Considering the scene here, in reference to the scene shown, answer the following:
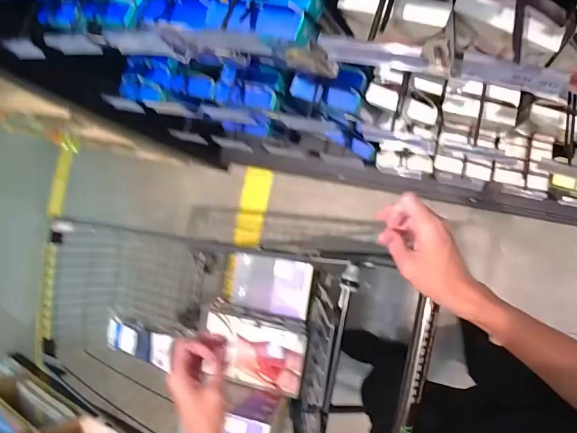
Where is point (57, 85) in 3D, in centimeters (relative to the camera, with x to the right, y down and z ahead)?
(-69.9, -35.7, 108.0)

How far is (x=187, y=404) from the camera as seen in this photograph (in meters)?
0.422

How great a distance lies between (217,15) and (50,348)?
86.1 cm

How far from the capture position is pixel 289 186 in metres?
1.463

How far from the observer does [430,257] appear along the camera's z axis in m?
0.390

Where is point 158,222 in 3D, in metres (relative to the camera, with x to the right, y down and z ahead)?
(-0.505, 0.023, 1.601)

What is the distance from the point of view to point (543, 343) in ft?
1.118

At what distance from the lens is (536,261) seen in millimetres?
1183

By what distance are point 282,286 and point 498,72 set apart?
614mm

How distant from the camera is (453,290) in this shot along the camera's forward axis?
14.66 inches

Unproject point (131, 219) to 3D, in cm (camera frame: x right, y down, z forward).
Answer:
(-65.6, 1.6, 169.0)

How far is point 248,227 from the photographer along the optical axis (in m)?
1.524

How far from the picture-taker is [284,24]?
1.533 ft

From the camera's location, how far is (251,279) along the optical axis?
87.3 cm
